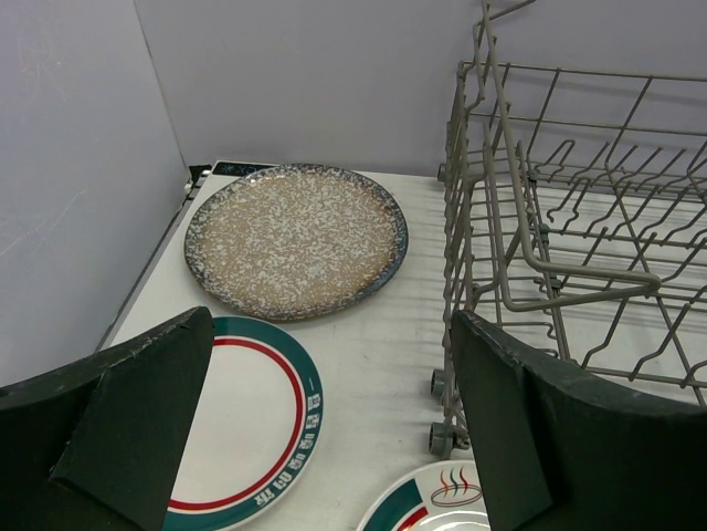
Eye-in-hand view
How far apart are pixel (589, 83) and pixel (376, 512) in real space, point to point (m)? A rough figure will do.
0.54 metres.
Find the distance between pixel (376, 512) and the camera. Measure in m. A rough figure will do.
0.32 metres.
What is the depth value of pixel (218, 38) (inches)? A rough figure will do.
21 inches.
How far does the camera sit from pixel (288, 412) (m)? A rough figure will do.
0.39 metres.
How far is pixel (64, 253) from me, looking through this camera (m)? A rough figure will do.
0.43 metres.
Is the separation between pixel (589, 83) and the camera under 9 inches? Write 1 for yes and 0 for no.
0
